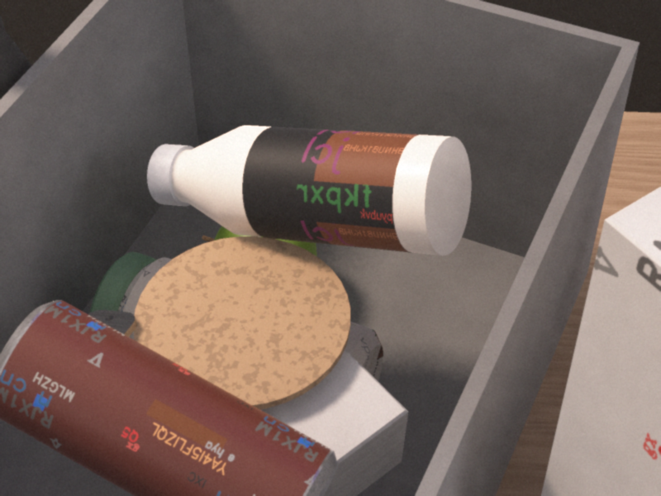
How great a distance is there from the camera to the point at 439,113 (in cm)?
69.0

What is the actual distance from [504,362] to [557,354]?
0.654 ft

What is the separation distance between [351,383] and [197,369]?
0.222 ft

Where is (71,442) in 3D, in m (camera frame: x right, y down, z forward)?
(-0.099, 0.075, 0.484)

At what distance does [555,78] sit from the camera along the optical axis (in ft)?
2.096

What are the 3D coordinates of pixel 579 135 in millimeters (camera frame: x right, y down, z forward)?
(130, -59, 658)

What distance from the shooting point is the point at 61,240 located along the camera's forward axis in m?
0.667

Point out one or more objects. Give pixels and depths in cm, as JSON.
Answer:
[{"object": "bottle", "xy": [324, 186], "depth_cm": 55.7}]

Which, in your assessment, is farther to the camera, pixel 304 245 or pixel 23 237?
pixel 304 245

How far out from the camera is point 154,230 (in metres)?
0.757

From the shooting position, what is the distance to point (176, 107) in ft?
2.454

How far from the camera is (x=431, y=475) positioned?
44.9 cm

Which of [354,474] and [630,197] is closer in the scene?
[354,474]

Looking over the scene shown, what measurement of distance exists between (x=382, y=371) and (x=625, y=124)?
26.0 centimetres

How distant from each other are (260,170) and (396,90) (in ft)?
0.478

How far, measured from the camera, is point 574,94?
641 mm

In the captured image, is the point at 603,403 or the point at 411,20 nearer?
the point at 603,403

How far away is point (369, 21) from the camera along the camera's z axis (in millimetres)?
664
